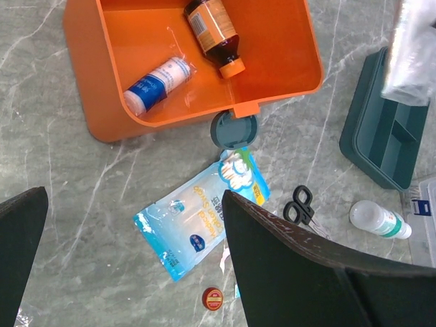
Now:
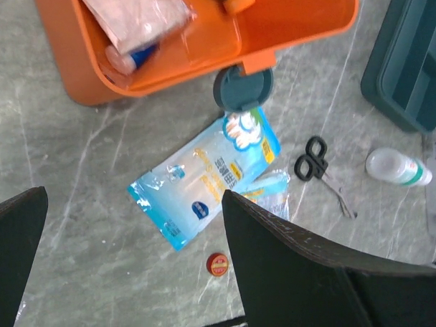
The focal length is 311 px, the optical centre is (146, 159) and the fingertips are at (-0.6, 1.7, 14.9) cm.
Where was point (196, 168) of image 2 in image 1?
[194, 203]
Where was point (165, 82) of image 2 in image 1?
[172, 119]
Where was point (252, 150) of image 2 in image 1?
[244, 191]
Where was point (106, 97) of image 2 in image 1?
[122, 134]
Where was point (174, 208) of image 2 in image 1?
[174, 239]
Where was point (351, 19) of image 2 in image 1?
[318, 83]
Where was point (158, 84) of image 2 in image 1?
[167, 120]
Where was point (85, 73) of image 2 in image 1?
[107, 110]
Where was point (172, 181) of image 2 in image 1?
[173, 213]
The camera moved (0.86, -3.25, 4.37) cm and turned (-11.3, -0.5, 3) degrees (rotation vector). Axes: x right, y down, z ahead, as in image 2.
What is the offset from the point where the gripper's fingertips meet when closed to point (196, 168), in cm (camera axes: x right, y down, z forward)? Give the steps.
Match in image 1: (194, 203)
Lens distortion: small
Corrected for the turn = (194, 203) rotated by (11.3, 0.5, -3) degrees = (197, 139)
Parallax in y = 139 − 168 = -29 px
Pixels from centre = 139 − 159 = -20 px
Depth = (focal length × move down − pixels from centre × move ahead) / parallax = (311 × (-3.25) − (-20) × 4.37) / (-29) = (-1010.75 − (-87.4)) / (-29) = -923.35 / (-29) = 31.8 cm
Right of the camera = (x − centre x) × depth / focal length = (196 − 146) × 31.8 / 311 = 5.1 cm
Down from the camera = (y − centre y) × depth / focal length = (168 − 159) × 31.8 / 311 = 0.9 cm
Offset = (right, down, depth) − fingertips = (5.1, 0.9, 31.8) − (-0.6, 1.7, 14.9) = (5.7, -0.8, 16.9) cm
If I closed now, would that point be between the fingertips? no
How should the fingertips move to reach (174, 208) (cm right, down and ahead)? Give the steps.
Match in image 1: (174, 239)
Lens distortion: small
Corrected for the turn = (174, 239) rotated by (11.3, 0.5, -3) degrees = (178, 174)
Parallax in y = 174 − 208 = -34 px
Pixels from centre = 174 − 159 = 15 px
Depth = (focal length × move down − pixels from centre × move ahead) / parallax = (311 × (-3.25) − 15 × 4.37) / (-34) = (-1010.75 − 65.55) / (-34) = -1076.3 / (-34) = 31.7 cm
Right of the camera = (x − centre x) × depth / focal length = (174 − 146) × 31.7 / 311 = 2.9 cm
Down from the camera = (y − centre y) × depth / focal length = (208 − 159) × 31.7 / 311 = 5.0 cm
Offset = (right, down, depth) − fingertips = (2.9, 5.0, 31.7) − (-0.6, 1.7, 14.9) = (3.5, 3.3, 16.8) cm
If I closed now, would that point be between the fingertips? no
